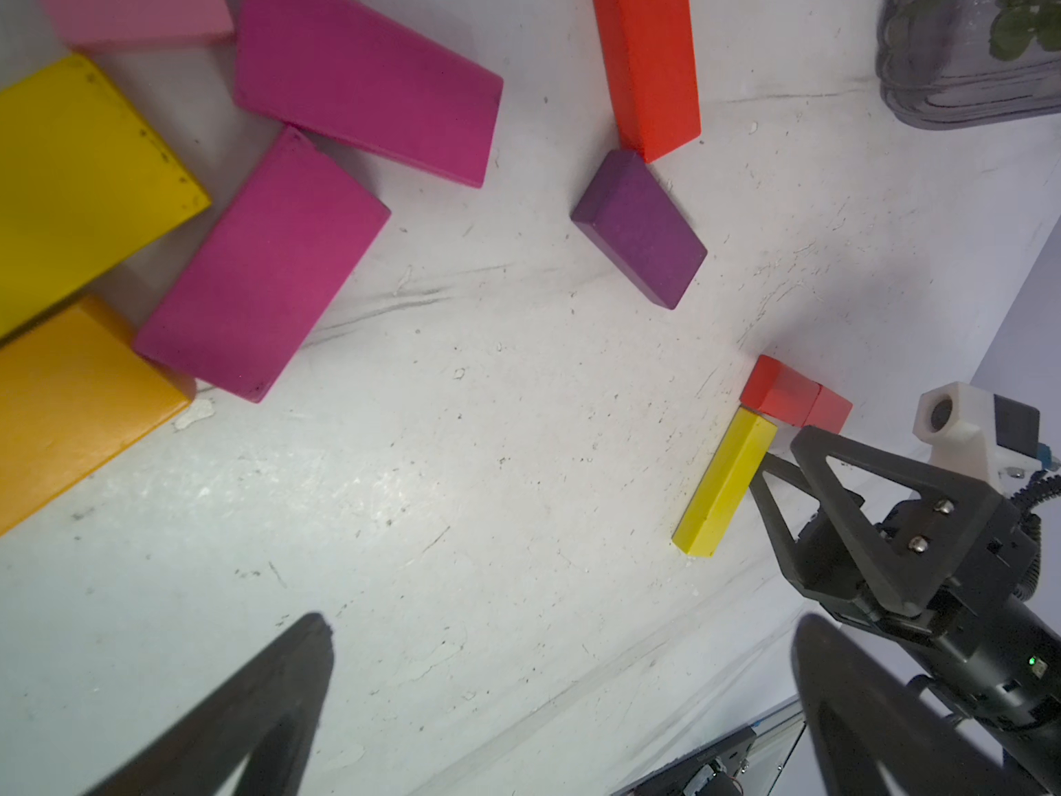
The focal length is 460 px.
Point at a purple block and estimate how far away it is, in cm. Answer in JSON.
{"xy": [626, 213], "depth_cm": 16.7}
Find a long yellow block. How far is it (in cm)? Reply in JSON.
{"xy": [750, 433], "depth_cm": 27.2}
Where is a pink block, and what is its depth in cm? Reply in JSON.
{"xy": [337, 72], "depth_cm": 10.7}
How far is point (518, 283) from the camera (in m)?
0.167
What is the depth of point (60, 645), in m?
0.128
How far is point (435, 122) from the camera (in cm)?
12.1
